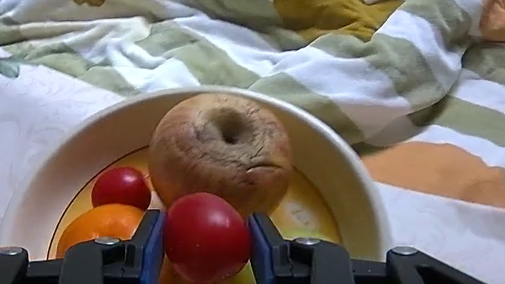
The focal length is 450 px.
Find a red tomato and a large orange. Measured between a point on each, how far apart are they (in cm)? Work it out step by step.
Red tomato: pixel (205, 235), depth ≈ 12.6 cm
Large orange: pixel (118, 221), depth ≈ 19.4 cm
Gap in the image plane ≈ 4.0 cm
Depth gap = 19.4 - 12.6 = 6.8 cm
Distance = √(gap in the image plane² + depth gap²) = √(4.0² + 6.8²) = 7.9 cm
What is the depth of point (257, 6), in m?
0.610
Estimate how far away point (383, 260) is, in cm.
17.8
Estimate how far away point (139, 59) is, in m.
0.596
